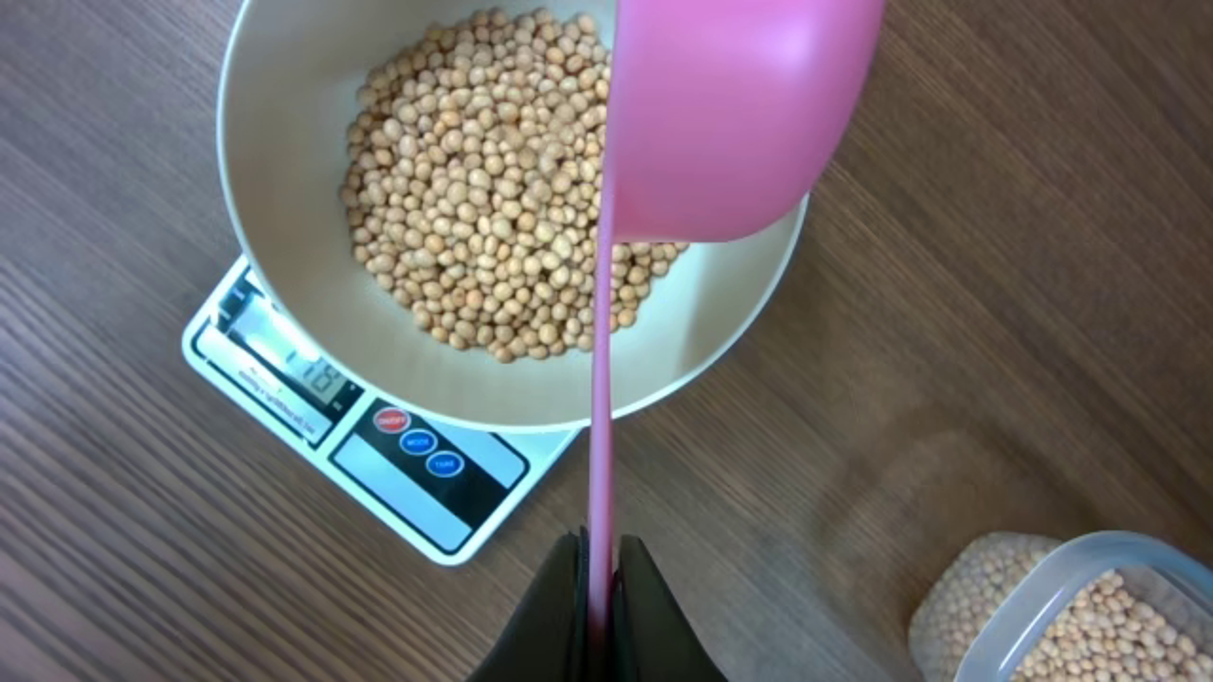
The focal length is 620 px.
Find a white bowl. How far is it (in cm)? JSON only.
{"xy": [309, 44], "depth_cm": 18.7}
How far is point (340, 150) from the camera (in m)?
0.21
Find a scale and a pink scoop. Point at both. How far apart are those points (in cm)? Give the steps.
Scale: pixel (440, 476), depth ~ 25.5 cm
Pink scoop: pixel (740, 72), depth ~ 9.8 cm
Difference in the image plane ~ 13.3 cm
Depth difference = 25.5 - 9.8 = 15.7 cm
Distance = sqrt(difference in the image plane**2 + depth difference**2) = sqrt(13.3**2 + 15.7**2) = 20.6 cm
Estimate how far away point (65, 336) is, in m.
0.26
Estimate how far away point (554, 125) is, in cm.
21.7
